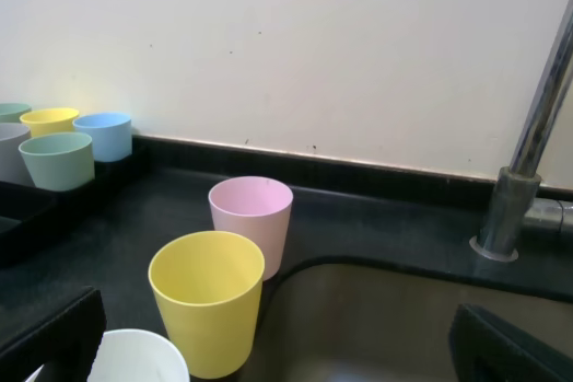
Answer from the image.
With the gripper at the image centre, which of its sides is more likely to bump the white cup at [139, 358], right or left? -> left
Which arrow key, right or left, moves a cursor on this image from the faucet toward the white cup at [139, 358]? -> left
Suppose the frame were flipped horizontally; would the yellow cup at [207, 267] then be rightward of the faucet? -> yes
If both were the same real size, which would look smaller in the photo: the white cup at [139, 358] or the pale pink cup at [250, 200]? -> the pale pink cup
